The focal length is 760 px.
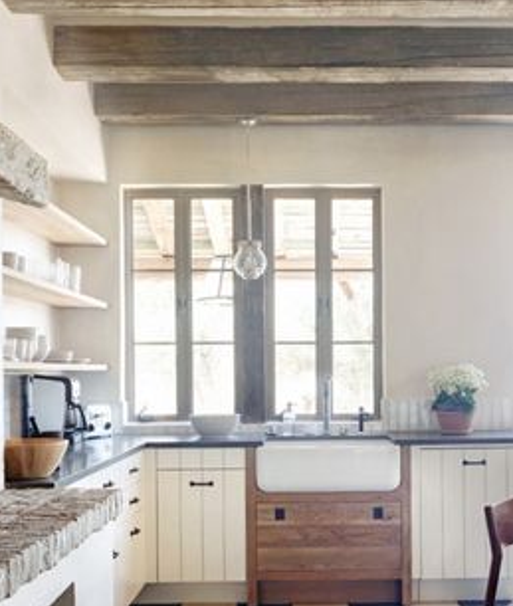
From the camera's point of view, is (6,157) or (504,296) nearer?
(6,157)

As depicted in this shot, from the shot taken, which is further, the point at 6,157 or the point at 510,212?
the point at 510,212

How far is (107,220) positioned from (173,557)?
6.99 feet

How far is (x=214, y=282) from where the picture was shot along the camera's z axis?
5.01m

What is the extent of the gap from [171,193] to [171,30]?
131 centimetres

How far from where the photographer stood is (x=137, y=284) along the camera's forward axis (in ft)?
16.6

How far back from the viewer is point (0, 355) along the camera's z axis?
2801mm

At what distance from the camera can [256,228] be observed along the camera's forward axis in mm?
4983

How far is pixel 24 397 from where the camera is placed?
3950 mm

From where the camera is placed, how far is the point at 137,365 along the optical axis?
198 inches

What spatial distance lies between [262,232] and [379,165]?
85 cm

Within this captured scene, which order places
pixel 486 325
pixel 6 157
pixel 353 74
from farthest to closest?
pixel 486 325, pixel 353 74, pixel 6 157

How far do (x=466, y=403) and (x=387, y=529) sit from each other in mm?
917

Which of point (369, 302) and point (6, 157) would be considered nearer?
point (6, 157)

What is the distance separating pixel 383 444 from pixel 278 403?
0.94 meters

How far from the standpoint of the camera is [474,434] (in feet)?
14.3

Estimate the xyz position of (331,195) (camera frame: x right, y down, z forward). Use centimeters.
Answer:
(49, -68, 497)

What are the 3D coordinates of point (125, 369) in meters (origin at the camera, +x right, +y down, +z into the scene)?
(-0.83, 0.44, 4.98)

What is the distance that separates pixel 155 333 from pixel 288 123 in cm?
158

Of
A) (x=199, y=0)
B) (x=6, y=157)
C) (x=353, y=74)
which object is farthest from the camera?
(x=353, y=74)

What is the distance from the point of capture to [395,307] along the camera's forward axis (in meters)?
4.77

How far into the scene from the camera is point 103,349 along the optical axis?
490cm

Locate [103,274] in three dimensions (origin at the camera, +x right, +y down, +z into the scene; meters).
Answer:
(-0.95, -0.16, 4.95)
